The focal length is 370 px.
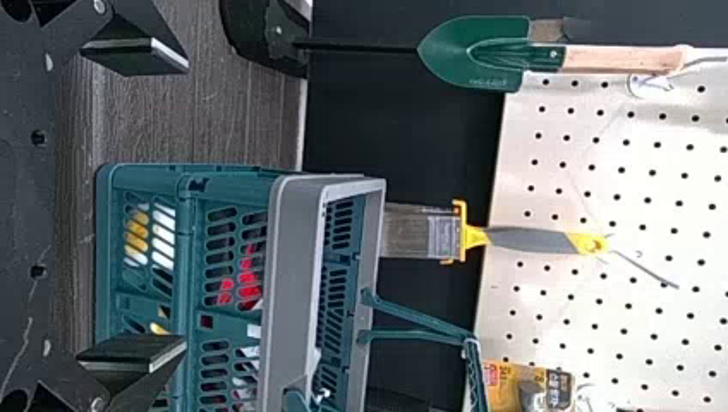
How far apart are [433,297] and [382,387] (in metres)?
0.156

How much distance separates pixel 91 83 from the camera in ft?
0.758

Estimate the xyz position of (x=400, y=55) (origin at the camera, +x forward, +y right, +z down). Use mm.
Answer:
(487, 48, -196)

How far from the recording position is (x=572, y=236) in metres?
0.380

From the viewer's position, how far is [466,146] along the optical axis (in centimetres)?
46.8

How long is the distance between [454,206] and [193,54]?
0.297m

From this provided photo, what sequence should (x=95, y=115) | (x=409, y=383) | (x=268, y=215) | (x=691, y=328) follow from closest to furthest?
(x=268, y=215) < (x=95, y=115) < (x=691, y=328) < (x=409, y=383)

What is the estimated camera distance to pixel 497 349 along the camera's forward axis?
0.433 m

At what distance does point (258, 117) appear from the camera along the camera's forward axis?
430mm

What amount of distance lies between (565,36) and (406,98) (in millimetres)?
194

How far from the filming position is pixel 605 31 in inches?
16.63

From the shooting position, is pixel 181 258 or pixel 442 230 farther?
pixel 442 230

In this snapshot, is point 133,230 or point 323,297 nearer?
point 133,230

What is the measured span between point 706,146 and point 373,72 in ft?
1.238

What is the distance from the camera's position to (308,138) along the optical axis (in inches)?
21.11

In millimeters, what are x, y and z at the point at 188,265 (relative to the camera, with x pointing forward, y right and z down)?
(228, -109, 37)

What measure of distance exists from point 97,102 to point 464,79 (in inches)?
11.38

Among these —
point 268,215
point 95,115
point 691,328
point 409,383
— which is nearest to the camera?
point 268,215

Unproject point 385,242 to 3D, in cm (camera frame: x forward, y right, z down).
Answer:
(41.6, 2.3, 4.3)

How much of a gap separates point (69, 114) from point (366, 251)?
0.916 ft

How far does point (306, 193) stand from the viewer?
20.7cm

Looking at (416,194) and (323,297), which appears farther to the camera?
(416,194)

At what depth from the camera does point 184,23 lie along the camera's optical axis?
0.987 ft
